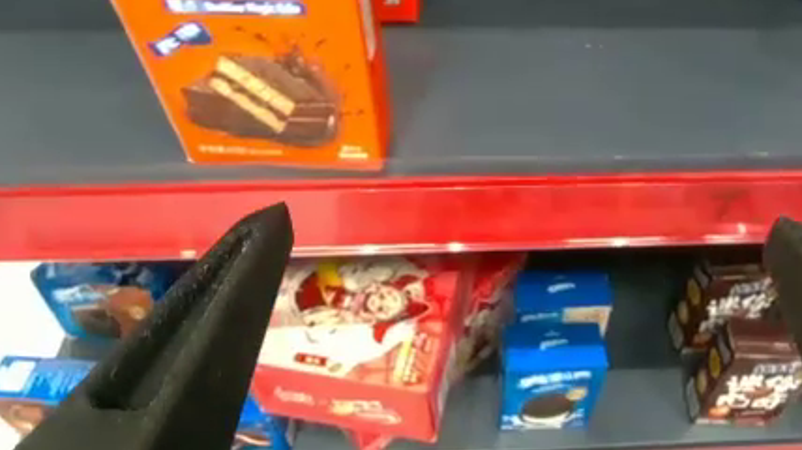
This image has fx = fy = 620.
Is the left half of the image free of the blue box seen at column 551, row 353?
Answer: yes
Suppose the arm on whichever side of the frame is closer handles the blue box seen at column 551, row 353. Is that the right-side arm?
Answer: yes
